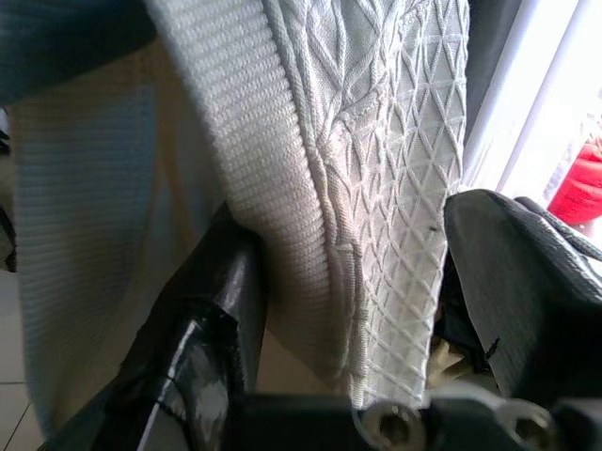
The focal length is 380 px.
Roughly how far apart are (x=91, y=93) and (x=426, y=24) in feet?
0.37

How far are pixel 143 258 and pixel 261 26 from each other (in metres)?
0.06

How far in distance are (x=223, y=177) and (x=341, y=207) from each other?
0.076 ft

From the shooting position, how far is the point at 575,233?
2.71 inches

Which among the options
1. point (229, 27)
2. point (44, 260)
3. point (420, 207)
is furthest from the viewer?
point (420, 207)

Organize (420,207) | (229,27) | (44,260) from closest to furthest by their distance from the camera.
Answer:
(229,27)
(44,260)
(420,207)

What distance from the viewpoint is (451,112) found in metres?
0.15

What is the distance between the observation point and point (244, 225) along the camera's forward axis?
0.225 feet

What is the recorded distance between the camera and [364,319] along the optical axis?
0.08 meters

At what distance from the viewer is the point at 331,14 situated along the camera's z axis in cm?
8.0

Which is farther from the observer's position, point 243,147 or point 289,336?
point 289,336

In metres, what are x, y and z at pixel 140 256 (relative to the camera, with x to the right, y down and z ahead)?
(-0.041, 0.009, 0.095)

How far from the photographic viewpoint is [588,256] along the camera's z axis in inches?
2.46

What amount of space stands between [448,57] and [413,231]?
0.07 metres

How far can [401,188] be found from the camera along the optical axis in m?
0.14

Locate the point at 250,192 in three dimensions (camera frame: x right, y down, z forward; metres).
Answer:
(-0.009, -0.005, 0.065)

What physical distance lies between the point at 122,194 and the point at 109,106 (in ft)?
0.07

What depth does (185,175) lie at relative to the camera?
89mm

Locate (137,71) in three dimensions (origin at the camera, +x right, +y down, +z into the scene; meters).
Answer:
(-0.034, -0.031, 0.078)

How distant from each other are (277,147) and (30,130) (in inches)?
1.98

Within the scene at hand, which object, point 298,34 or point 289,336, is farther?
point 289,336

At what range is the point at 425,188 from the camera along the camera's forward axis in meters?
0.15

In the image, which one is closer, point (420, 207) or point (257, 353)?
point (257, 353)
